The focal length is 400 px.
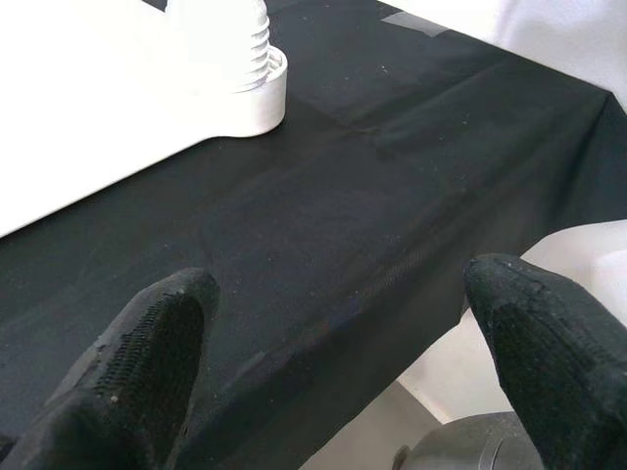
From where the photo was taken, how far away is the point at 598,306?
0.231 feet

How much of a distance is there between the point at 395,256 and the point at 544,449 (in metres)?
0.189

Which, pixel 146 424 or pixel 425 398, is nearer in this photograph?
pixel 146 424

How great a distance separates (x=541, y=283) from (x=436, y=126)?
293 mm

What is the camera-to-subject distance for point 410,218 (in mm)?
275

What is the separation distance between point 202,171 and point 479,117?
0.818ft

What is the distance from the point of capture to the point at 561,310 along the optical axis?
7.0 centimetres

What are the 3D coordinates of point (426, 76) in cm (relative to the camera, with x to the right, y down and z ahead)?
(11.3, -16.0, 40.4)

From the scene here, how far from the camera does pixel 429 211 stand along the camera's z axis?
0.927 feet

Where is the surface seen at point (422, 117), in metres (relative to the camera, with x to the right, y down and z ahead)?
(0.095, -0.103, 0.354)

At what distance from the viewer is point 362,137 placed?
330 millimetres

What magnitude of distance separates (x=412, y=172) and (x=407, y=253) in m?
0.073

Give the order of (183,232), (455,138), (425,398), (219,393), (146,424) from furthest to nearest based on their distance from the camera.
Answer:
(425,398) > (455,138) > (183,232) > (219,393) > (146,424)

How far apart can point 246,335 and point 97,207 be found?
0.139m

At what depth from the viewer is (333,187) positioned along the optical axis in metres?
0.289

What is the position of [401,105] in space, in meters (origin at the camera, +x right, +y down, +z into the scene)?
(0.078, -0.118, 0.366)

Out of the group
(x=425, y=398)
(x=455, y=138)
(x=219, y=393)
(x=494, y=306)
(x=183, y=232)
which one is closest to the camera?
(x=494, y=306)

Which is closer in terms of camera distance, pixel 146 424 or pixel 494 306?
pixel 146 424

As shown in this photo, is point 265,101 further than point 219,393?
Yes

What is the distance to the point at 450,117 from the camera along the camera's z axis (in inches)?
14.01

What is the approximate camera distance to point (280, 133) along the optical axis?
1.074 feet

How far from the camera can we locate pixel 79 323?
0.210 meters

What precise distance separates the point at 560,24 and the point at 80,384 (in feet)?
1.595
